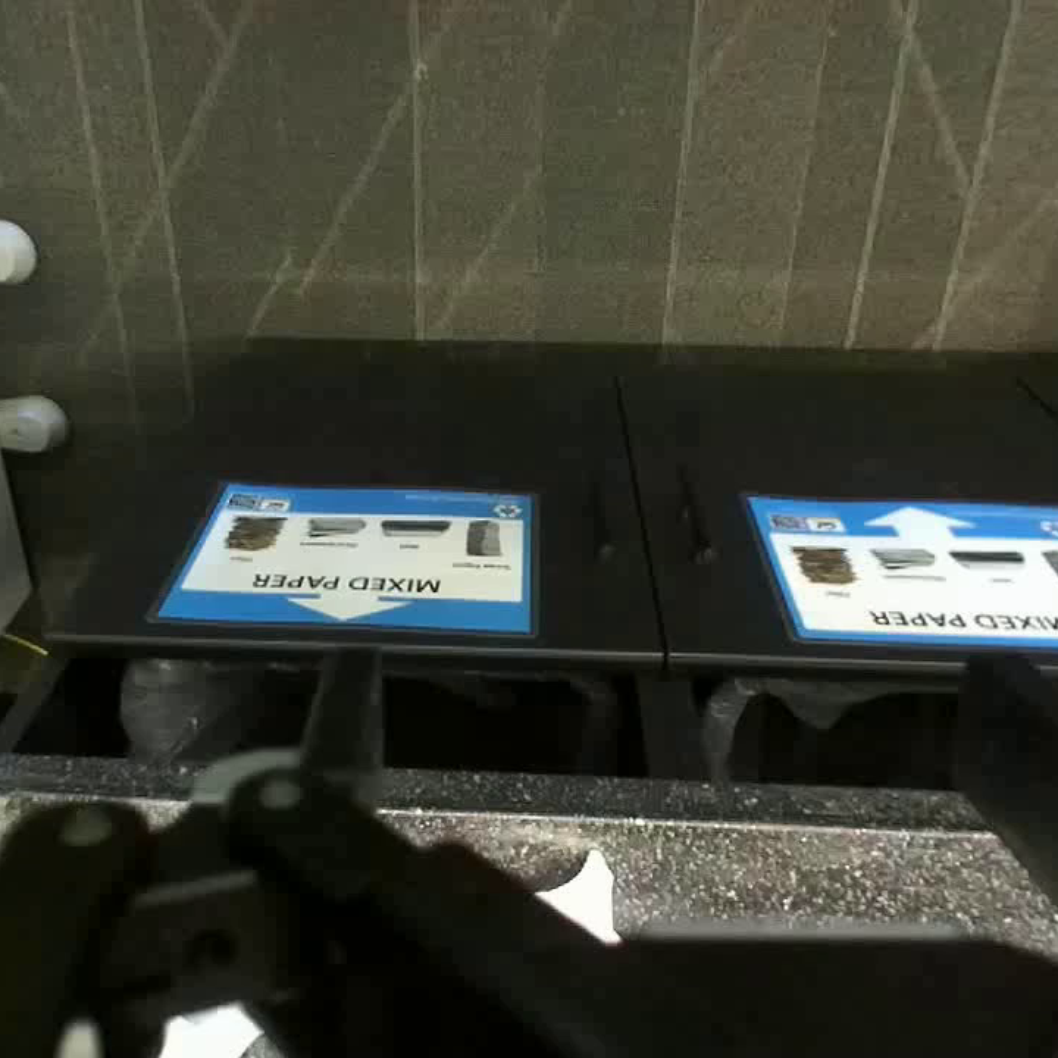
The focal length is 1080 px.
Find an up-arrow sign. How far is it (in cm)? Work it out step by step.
Location: (917, 523)
Edge pixels: (867, 522), (969, 522)
Apparent size = 969 - 867 = 102 px
True size: about 8.4 cm
Depth = focal length * true size / apparent size = 1080 * 8.4 / 102 = 88.9 cm
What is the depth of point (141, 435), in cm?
147.1
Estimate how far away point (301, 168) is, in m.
1.259
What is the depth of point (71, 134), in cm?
126.4
